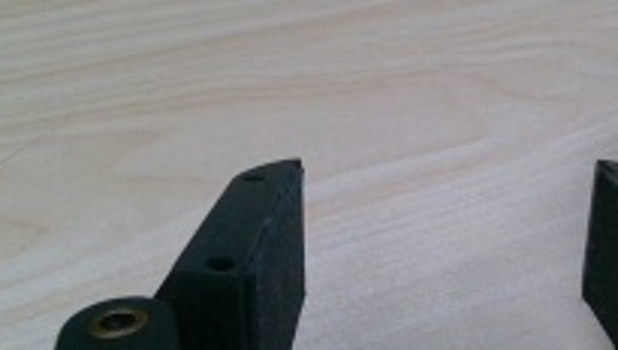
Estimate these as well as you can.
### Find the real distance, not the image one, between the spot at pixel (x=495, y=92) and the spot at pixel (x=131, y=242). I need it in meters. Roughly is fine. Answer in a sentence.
Taking depth into account, the spot at pixel (x=495, y=92) and the spot at pixel (x=131, y=242) are 0.11 m apart.

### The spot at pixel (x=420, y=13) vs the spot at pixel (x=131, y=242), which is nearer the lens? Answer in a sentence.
Of the spot at pixel (x=420, y=13) and the spot at pixel (x=131, y=242), the camera is closer to the spot at pixel (x=131, y=242).

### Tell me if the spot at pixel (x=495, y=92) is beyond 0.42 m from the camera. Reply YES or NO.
NO

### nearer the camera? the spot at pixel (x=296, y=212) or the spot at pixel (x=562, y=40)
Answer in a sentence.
Of the spot at pixel (x=562, y=40) and the spot at pixel (x=296, y=212), the one nearer the lens is the spot at pixel (x=296, y=212).

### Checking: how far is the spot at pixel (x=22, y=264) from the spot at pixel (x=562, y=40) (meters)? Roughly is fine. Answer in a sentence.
distance from the spot at pixel (x=22, y=264) to the spot at pixel (x=562, y=40) is roughly 0.16 m

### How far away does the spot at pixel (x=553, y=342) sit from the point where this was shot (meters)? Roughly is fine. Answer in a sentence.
The z-distance from the camera to the spot at pixel (x=553, y=342) is 0.14 m.

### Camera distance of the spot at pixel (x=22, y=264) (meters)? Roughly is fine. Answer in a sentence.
The range from the camera to the spot at pixel (x=22, y=264) is 0.16 m.

